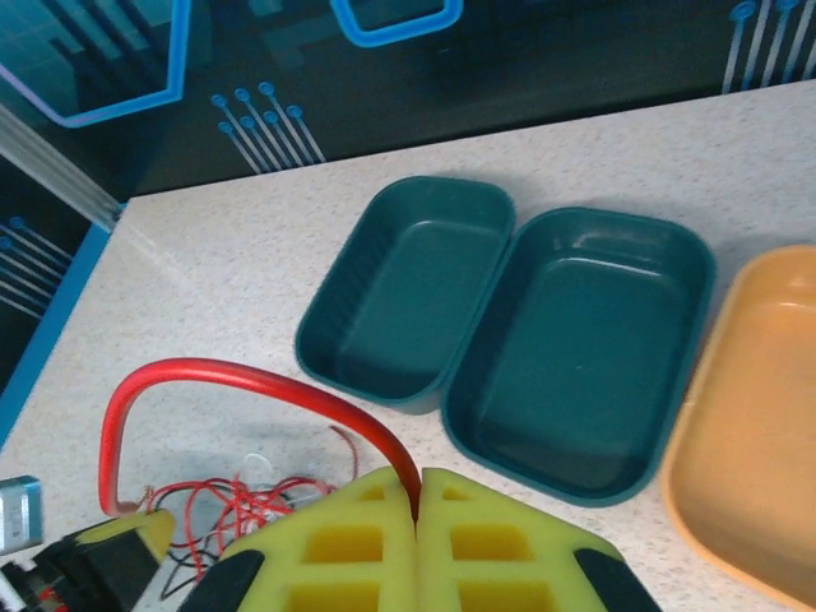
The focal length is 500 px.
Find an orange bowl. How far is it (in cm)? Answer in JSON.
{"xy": [752, 408], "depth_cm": 37.8}
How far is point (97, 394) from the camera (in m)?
0.625
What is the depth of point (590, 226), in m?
0.454
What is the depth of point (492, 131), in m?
0.630
